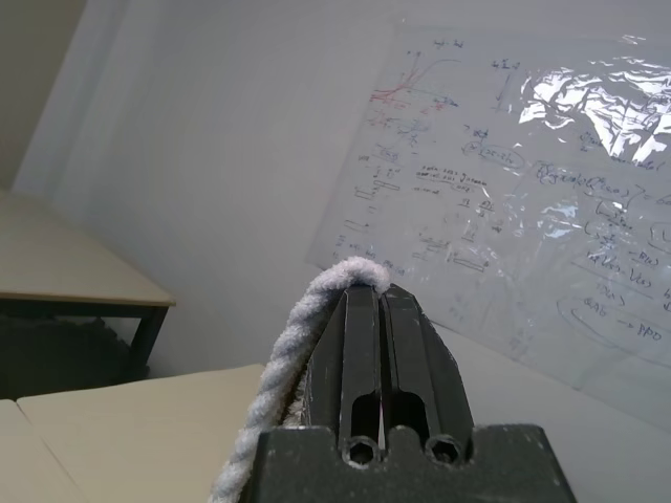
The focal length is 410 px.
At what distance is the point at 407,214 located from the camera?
3.987ft

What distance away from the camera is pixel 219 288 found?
5.064 feet

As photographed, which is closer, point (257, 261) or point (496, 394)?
point (496, 394)

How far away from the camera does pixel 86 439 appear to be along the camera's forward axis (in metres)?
0.588

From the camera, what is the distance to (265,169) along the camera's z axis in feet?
4.824

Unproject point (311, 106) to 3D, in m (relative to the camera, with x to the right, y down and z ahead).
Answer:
(-0.063, -0.497, 1.400)

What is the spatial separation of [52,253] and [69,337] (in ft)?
2.015

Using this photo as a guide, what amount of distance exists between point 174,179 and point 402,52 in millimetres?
1007

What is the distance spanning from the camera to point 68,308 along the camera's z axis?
1.005 m

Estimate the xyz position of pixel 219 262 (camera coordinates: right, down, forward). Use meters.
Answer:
(-0.417, 0.039, 1.548)

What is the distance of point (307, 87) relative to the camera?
141.1 cm

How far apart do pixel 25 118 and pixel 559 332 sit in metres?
2.222

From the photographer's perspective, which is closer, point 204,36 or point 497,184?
point 497,184

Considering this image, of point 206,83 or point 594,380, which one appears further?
point 206,83

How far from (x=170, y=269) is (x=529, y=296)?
1318 mm

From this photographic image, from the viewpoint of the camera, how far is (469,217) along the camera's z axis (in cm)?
113.0

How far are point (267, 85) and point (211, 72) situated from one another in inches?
11.75

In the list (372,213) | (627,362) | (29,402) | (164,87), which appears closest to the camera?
(29,402)

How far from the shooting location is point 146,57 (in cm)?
180.3

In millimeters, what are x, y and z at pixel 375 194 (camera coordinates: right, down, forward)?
(140, -178, 1268)

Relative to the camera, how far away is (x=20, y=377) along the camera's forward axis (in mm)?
1323

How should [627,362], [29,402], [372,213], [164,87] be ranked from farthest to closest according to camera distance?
[164,87], [372,213], [627,362], [29,402]

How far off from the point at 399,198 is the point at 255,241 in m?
0.549
